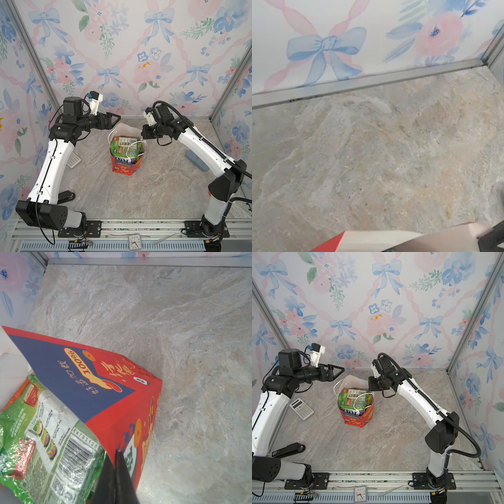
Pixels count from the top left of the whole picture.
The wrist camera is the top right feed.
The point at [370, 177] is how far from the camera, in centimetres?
57.6 centimetres or so.
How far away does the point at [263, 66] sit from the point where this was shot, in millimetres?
The depth is 590 millimetres.
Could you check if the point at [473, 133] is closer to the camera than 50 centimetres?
No
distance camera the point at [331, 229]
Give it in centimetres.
Depth: 50.5 centimetres.
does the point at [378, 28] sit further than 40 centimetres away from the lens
Yes
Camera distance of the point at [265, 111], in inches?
About 23.2 inches.
